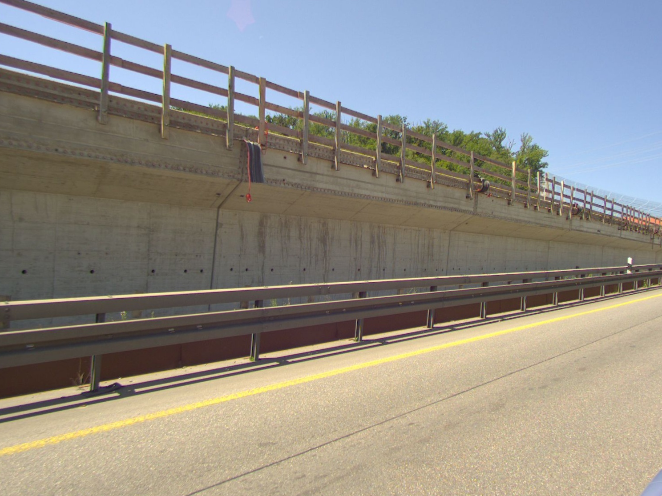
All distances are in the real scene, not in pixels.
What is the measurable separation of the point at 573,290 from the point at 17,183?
15.5 meters

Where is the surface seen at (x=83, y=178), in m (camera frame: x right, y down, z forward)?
(-4.59, -1.23, 8.11)

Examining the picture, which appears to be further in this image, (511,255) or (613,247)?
(613,247)

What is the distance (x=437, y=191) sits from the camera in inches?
584

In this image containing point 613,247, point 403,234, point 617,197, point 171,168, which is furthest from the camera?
point 613,247

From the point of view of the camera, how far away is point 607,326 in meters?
8.87

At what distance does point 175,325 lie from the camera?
9.89 m

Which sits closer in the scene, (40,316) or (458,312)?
(40,316)

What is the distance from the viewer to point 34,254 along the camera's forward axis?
318 inches

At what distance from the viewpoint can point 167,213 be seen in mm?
9696

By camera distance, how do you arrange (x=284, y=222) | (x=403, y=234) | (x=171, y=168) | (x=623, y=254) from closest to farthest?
(x=171, y=168)
(x=284, y=222)
(x=403, y=234)
(x=623, y=254)

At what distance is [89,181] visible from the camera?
8.22 meters

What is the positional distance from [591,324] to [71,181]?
34.7 feet

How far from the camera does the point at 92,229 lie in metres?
8.71

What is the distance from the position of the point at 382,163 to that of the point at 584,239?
66.2ft

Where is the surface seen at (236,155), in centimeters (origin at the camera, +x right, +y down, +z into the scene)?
(-207, -195, 962)

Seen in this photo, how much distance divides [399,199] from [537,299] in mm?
4962

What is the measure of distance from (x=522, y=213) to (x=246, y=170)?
45.6 ft

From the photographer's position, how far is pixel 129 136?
8139mm

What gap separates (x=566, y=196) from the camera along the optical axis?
22024mm

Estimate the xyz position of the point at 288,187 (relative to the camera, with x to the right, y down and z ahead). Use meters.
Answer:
(-1.02, -1.41, 10.67)

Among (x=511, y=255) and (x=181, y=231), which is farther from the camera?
(x=511, y=255)

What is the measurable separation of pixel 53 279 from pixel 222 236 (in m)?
3.63
